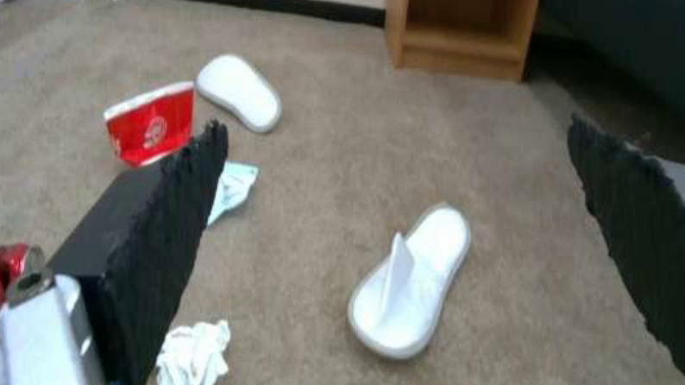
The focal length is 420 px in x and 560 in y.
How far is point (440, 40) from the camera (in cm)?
127.2
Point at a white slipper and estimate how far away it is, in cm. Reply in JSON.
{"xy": [396, 304], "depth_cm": 55.3}
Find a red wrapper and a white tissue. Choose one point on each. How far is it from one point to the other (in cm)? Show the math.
Red wrapper: pixel (148, 124), depth ≈ 72.3 cm
White tissue: pixel (191, 364), depth ≈ 46.3 cm
Difference across the image ≈ 27.7 cm
Depth difference = 72.3 − 46.3 = 26.0 cm
Total distance = √(difference across the image² + depth difference²) = √(27.7² + 26.0²) = 38.0 cm
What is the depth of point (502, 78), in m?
1.302
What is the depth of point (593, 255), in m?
0.740
